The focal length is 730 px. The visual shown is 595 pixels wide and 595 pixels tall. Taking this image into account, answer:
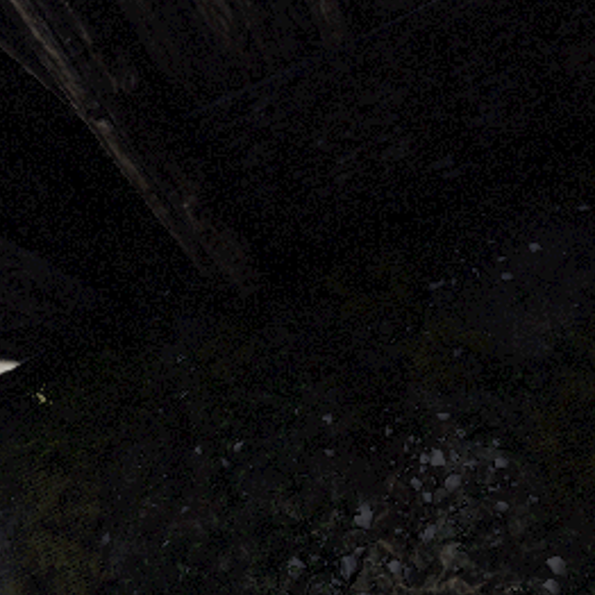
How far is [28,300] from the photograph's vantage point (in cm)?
696

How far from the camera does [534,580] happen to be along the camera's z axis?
543 centimetres

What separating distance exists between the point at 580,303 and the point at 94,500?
480 cm

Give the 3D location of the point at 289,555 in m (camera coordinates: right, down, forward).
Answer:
(-0.05, 2.10, 6.14)

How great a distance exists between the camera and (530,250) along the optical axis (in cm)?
678

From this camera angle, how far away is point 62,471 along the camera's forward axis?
7147 millimetres

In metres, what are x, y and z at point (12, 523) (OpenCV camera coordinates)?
(-2.76, 2.17, 7.30)

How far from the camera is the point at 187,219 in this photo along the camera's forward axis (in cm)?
627

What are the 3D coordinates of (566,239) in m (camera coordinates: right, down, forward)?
(2.53, -0.56, 6.71)

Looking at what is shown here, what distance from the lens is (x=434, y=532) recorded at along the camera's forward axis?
5830 millimetres

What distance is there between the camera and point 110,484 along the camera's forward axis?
715cm

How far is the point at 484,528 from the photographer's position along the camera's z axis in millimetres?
5721

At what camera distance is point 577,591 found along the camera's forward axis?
5266 mm
